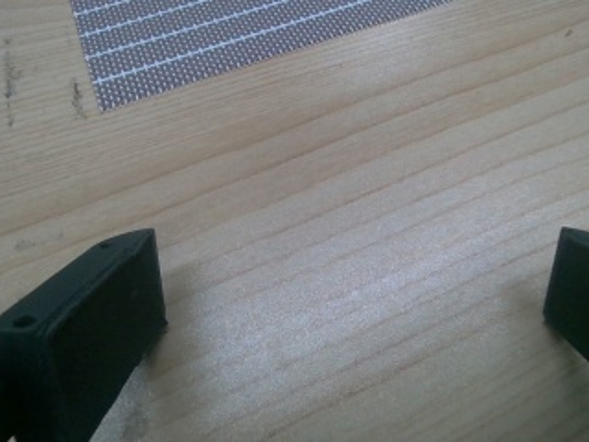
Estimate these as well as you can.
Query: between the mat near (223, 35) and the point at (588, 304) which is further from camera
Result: Farther: the mat near (223, 35)
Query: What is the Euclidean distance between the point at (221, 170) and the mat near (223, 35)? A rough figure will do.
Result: My estimate is 6 centimetres.
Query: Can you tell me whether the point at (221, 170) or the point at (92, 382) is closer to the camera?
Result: The point at (92, 382) is closest.
